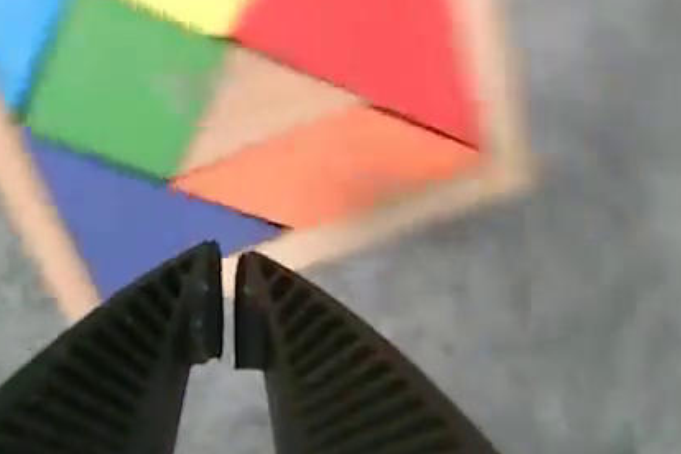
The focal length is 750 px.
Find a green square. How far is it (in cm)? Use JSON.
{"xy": [124, 88], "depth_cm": 17.0}
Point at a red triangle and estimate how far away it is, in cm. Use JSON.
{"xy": [351, 9], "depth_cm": 16.6}
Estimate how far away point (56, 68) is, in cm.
16.8
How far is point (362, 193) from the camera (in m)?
0.185
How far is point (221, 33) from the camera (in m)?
0.166
